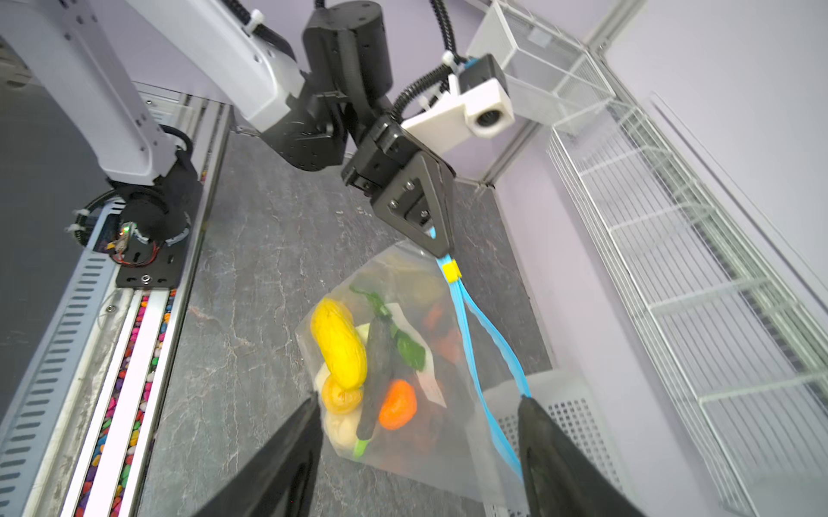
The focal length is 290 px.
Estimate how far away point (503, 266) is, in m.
0.766
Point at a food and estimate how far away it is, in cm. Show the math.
Location: (332, 320)
Opposite edges: (321, 351), (358, 335)
Size in the image = sqrt((358 - 321)^2 + (351 - 335)^2) = 40 px
Physical size ≈ 4.5 cm
Depth = focal length * physical size / size in the image = 290 * 4.5 / 40 = 32.6 cm
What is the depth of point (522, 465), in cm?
8.9
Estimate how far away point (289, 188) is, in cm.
61.4
